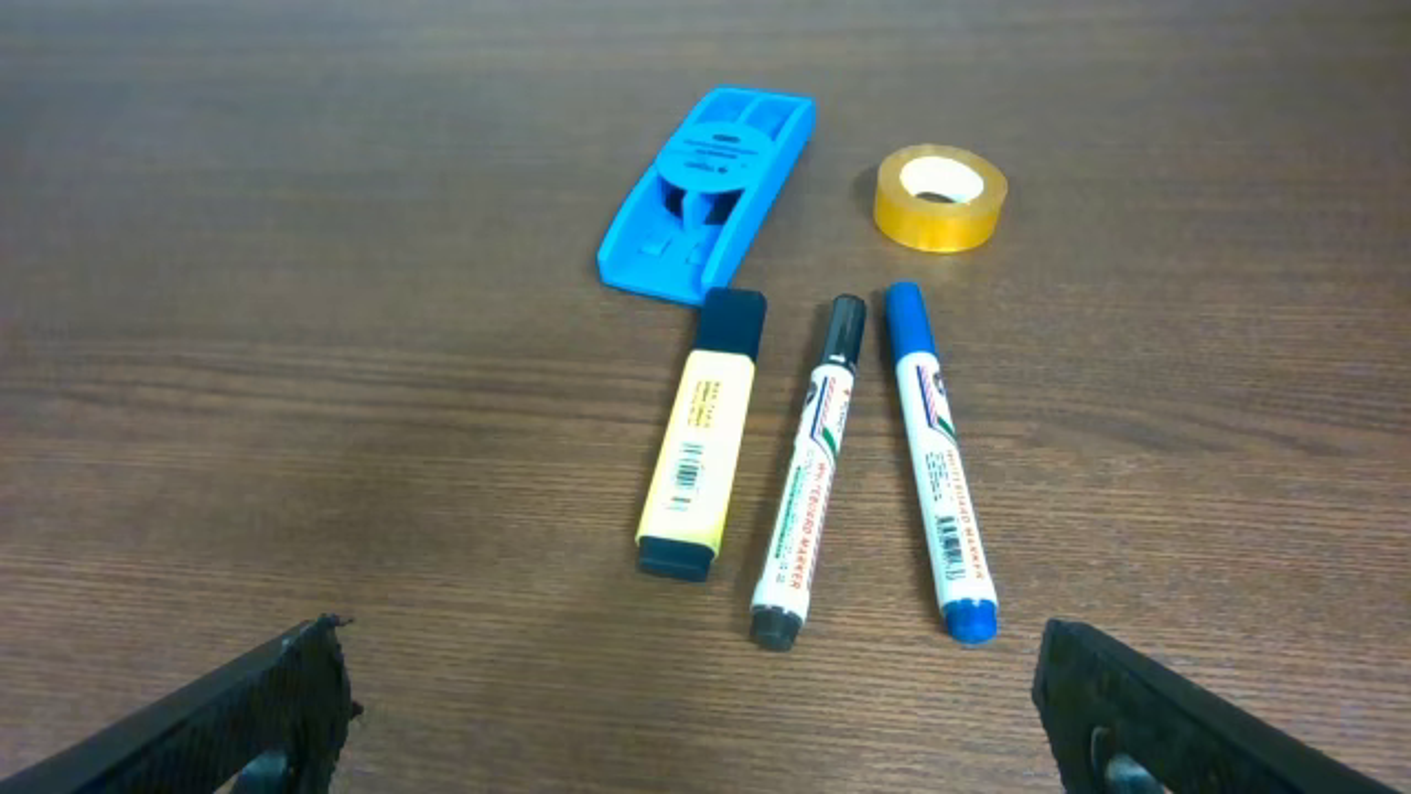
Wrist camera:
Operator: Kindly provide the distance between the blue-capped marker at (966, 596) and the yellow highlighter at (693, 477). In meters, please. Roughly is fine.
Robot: 0.09m
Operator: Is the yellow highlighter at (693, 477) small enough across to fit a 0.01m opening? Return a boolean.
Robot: false
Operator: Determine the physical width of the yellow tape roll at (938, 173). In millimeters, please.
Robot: 52mm
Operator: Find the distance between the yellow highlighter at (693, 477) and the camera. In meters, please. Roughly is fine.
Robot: Depth: 0.23m.
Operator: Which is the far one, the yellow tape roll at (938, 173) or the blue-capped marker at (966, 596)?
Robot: Farther: the yellow tape roll
